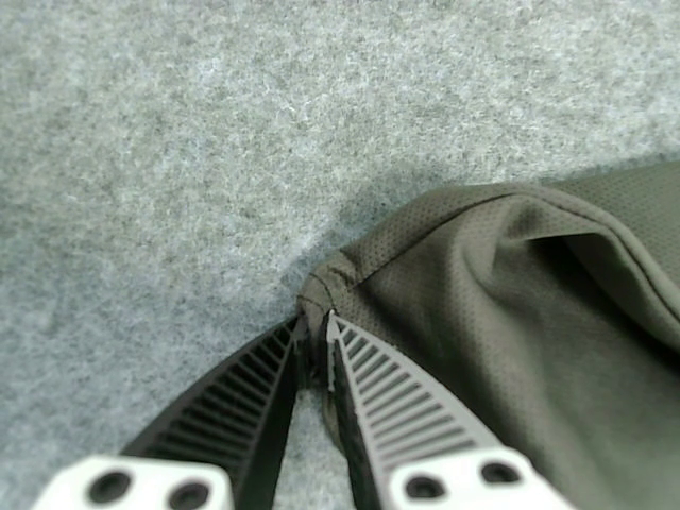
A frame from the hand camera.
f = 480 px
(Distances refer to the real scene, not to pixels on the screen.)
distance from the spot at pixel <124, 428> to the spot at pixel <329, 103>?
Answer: 12.8 cm
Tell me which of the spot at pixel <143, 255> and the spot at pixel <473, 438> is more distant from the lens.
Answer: The spot at pixel <143, 255>
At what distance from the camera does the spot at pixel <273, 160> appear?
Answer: 16.5 cm
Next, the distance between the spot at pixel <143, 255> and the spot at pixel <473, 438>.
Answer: 12.0 cm
